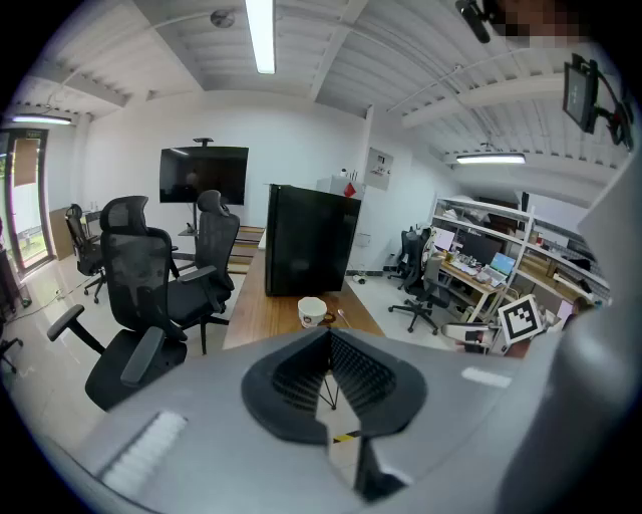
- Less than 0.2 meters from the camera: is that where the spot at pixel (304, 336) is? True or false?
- True.
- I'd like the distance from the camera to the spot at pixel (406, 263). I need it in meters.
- 2.37 meters.
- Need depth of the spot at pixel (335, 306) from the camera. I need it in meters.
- 0.68 meters.
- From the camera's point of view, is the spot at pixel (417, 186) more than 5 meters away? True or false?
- False.
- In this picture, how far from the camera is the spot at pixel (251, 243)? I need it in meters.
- 2.13 meters.
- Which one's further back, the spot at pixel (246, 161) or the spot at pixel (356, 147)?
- The spot at pixel (356, 147).
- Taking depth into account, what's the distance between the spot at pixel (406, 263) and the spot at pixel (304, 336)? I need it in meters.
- 2.69 meters.
